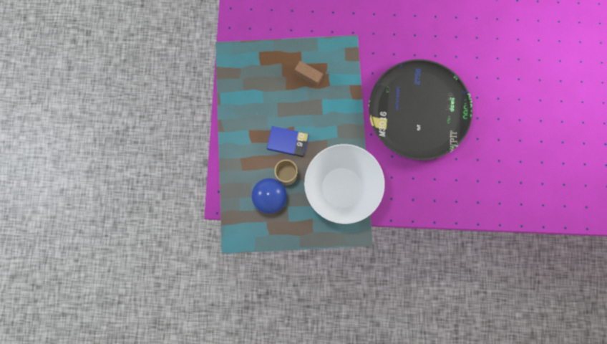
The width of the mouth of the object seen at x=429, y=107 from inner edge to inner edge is 19.7 cm.
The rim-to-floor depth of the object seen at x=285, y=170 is 5.0 cm.
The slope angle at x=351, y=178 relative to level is 0 deg.
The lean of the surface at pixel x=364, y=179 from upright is 35 deg.
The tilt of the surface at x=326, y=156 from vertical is 25 deg.
